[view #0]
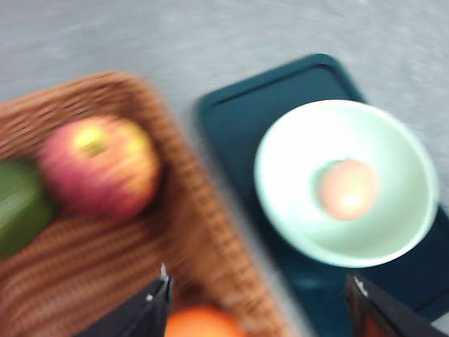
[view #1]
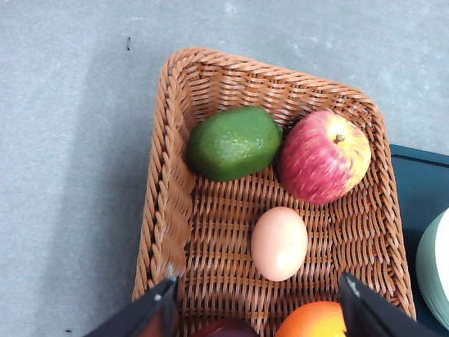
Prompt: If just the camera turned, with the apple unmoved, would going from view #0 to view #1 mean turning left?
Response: Yes.

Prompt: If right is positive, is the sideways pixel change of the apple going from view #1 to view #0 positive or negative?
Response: Negative.

